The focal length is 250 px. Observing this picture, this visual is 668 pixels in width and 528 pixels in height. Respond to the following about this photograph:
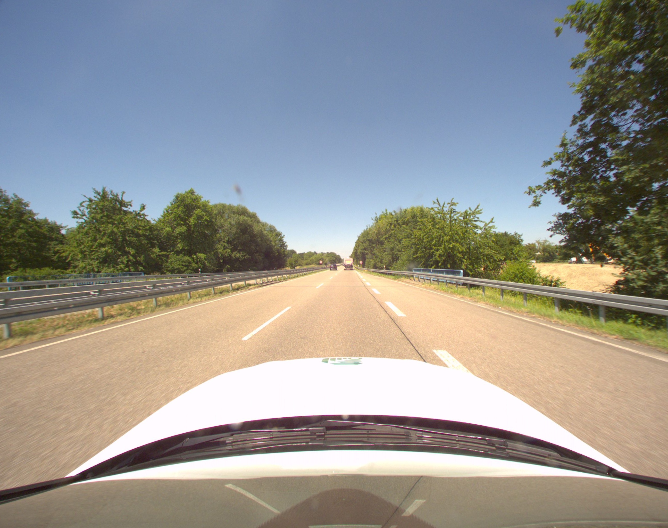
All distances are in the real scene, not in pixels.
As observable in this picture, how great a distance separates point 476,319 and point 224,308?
27.3ft

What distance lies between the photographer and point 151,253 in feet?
101

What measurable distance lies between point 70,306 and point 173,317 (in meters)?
2.23

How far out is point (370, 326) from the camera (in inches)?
246

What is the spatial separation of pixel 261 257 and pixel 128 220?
118 ft

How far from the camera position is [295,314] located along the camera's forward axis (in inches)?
309

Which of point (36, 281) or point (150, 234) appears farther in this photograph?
point (150, 234)

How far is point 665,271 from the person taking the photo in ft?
21.1

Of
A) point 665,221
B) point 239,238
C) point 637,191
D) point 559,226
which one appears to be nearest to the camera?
point 665,221

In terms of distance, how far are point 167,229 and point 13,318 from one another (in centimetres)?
3424

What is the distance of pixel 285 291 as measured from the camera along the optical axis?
14.8m

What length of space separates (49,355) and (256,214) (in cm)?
5930

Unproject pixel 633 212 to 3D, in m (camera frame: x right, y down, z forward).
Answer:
(7.40, -1.24, 6.27)

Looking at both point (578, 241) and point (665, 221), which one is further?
point (578, 241)

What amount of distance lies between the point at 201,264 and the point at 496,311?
130 feet

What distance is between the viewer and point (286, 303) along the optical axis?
10.3 metres

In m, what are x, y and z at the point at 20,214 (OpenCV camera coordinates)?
(-45.42, -6.82, 35.71)

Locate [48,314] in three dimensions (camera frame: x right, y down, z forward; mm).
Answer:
(-6775, 1208, 5838)

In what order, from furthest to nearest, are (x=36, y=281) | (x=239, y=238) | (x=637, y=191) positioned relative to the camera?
(x=239, y=238) > (x=36, y=281) > (x=637, y=191)

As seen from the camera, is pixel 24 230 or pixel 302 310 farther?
pixel 24 230

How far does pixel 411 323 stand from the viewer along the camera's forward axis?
6476 millimetres

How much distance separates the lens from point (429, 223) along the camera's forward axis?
95.0ft

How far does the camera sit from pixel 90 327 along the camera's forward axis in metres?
6.37
